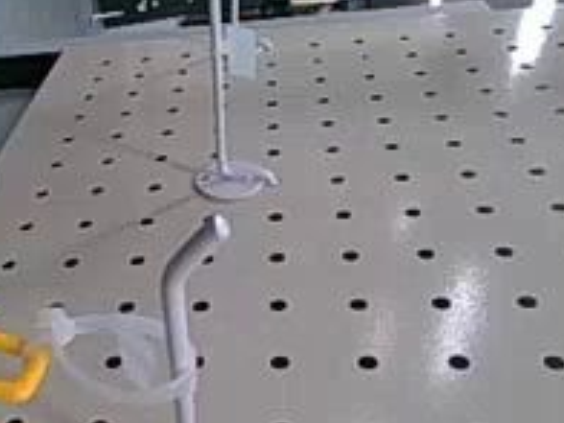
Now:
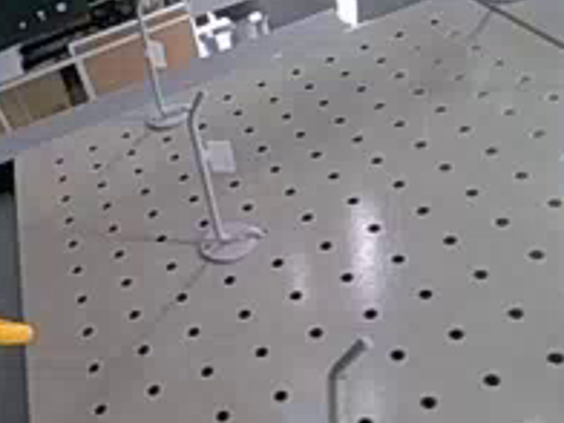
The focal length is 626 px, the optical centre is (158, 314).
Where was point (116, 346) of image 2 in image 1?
[45, 250]
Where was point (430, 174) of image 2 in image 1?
[514, 173]
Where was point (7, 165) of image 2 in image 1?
[51, 56]
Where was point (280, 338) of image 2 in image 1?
[233, 297]
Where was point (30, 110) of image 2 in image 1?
hidden
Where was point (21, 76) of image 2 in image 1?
hidden
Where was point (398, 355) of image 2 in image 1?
[368, 363]
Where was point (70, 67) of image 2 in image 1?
hidden
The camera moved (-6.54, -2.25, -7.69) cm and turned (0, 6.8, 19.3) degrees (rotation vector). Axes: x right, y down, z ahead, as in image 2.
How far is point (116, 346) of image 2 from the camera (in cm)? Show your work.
In image 1: (45, 250)
Lens distortion: small
Corrected for the turn = (45, 250) rotated by (0, -6.8, -19.3) degrees = (-48, 303)
Parallax in x = -48 − 116 = -164 px
Pixels from centre = -48 − 158 = -206 px
Depth = (focal length × move right − pixels from centre × move ahead) ÷ parallax = (626 × (-6.54) − (-206) × (-7.69)) ÷ (-164) = (-4094.04 − 1584.14) ÷ (-164) = -5678.18 ÷ (-164) = 34.6 cm
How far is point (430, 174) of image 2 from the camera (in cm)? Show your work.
In image 1: (514, 173)
Lens distortion: small
Corrected for the turn = (514, 173) rotated by (0, -6.8, -19.3) degrees = (361, 88)
Parallax in y = 88 − 174 = -86 px
Pixels from centre = 88 − 314 = -226 px
Depth = (focal length × move down − pixels from centre × move ahead) ÷ parallax = (626 × (-2.25) − (-226) × (-7.69)) ÷ (-86) = (-1408.5 − 1737.94) ÷ (-86) = -3146.44 ÷ (-86) = 36.6 cm
